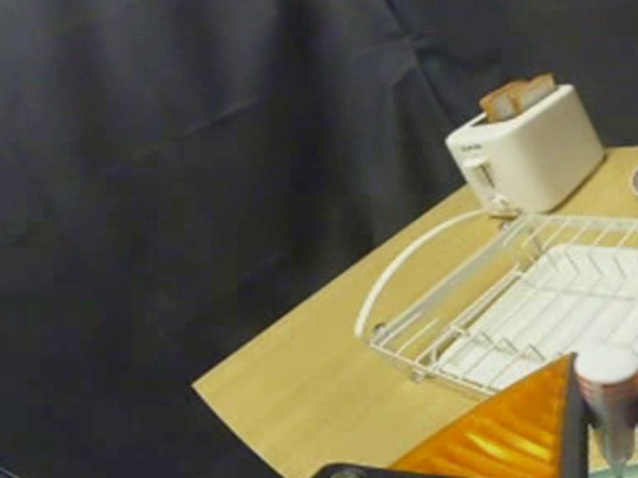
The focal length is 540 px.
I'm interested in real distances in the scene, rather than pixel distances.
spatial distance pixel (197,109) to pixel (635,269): 0.951 m
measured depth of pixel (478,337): 0.514 m
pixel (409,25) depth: 1.148 m
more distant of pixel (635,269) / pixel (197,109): Pixel (197,109)
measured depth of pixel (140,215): 1.119 m
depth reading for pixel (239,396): 0.677 m
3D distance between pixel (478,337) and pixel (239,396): 0.337 m
